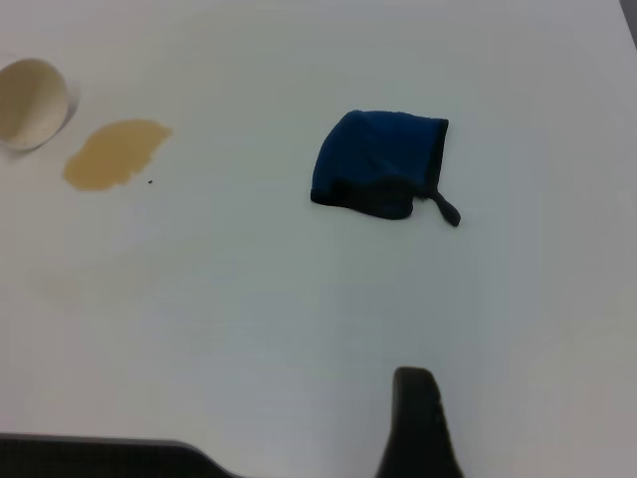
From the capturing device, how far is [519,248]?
1.819 ft

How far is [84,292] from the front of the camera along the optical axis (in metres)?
0.53

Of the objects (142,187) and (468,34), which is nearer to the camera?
(142,187)

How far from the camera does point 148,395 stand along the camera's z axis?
48.2cm

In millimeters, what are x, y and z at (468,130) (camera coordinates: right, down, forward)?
(161, -118, 632)

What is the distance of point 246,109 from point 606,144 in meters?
0.37

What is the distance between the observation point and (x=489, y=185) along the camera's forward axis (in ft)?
1.95

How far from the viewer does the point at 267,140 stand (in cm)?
62.6

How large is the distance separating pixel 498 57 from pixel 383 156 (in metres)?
0.20

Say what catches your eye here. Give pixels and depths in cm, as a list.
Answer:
- cup (31, 104): 63.0 cm
- rag (372, 164): 60.3 cm
- stain (113, 154): 61.6 cm

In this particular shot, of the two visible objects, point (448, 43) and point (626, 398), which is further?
point (448, 43)

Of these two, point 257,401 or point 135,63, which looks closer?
point 257,401

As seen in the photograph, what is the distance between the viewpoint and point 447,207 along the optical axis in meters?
0.58

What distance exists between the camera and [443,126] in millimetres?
630

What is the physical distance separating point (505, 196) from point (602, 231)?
0.09 m

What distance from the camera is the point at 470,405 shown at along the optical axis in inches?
18.75

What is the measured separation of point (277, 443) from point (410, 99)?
0.39 m

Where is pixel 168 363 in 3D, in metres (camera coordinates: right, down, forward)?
(-0.118, 0.098, 0.496)
